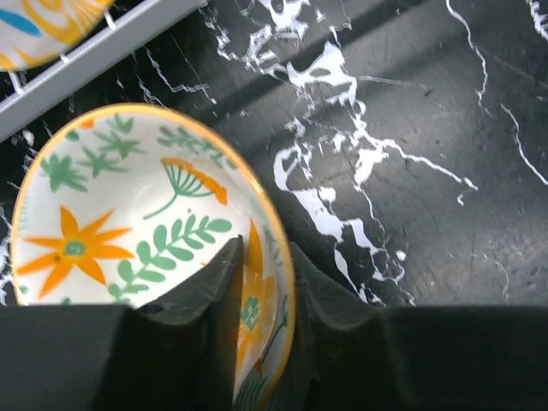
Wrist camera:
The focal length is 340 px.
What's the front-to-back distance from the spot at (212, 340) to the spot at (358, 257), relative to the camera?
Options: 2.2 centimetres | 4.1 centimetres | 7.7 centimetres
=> 7.7 centimetres
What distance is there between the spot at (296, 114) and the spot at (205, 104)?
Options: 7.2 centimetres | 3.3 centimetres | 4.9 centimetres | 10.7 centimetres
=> 4.9 centimetres
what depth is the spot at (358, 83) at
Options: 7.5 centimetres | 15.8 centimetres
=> 15.8 centimetres
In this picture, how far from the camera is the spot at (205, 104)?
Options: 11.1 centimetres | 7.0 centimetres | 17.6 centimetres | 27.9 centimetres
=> 17.6 centimetres
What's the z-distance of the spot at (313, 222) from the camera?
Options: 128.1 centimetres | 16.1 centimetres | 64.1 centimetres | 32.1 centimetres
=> 16.1 centimetres
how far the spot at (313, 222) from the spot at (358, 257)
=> 2.6 centimetres.
